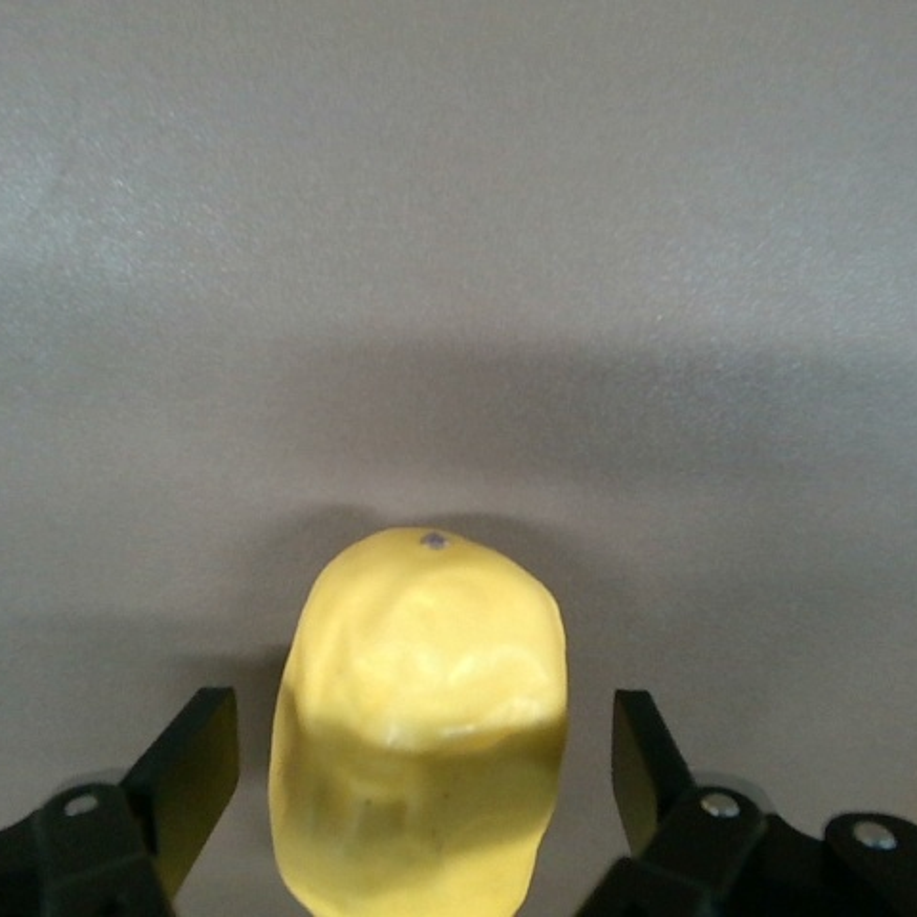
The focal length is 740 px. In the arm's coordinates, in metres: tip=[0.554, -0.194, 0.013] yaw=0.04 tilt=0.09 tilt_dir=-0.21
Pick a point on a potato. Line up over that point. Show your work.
Potato: pixel (421, 715)
Spot straight below the gripper: (425, 746)
Error right in the image ~ 0.000 m
Error up in the image ~ 0.024 m
Image right, in the arm's axes = (cos(yaw), sin(yaw)) = (cos(0.04), sin(0.04)) = (0.999, 0.040)
Image up, in the arm's axes = (-sin(yaw), cos(yaw)) = (-0.040, 0.999)
Move = error right * image right + error up * image up = 0.000 * (0.999, 0.040) + 0.024 * (-0.040, 0.999) = (-0.001, 0.024) m
Goal = tip + move = (0.554, -0.194) + (-0.001, 0.024) = (0.553, -0.170) m
Distance to move = sqrt((-0.001)**2 + 0.024**2) = 0.024 m
Lined up before moving (within 0.02 m)? 0.024 >= 0.02, so no
